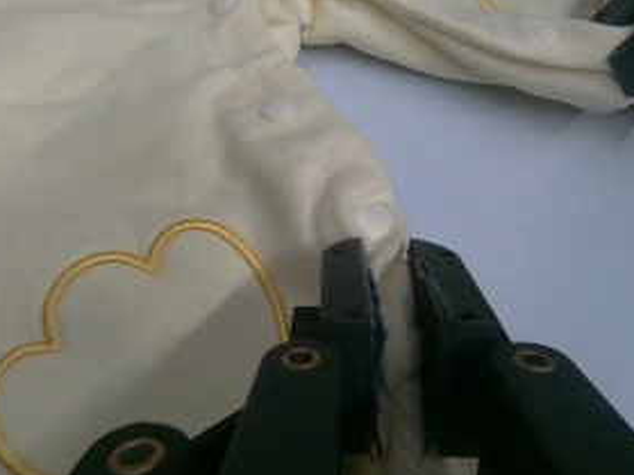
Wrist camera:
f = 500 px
Operator: Okay, the snap buttons @ (276,112) versus pixel (285,417): which one's closer to the camera?
Robot: Pixel (285,417).
Operator: Need to know if pixel (387,142) is further from the camera than pixel (496,382).
Robot: Yes.
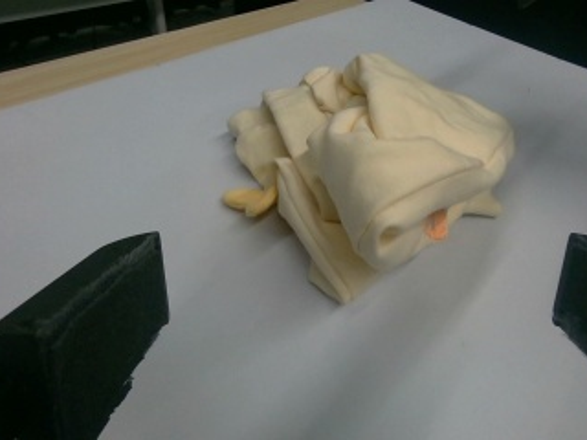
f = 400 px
Operator: Okay, pixel (567,90) versus the garment @ (376,173): which one's closer to the camera?
Robot: The garment @ (376,173).
Operator: Need to know if pixel (277,173) is further from the camera than pixel (35,121).
Robot: No.
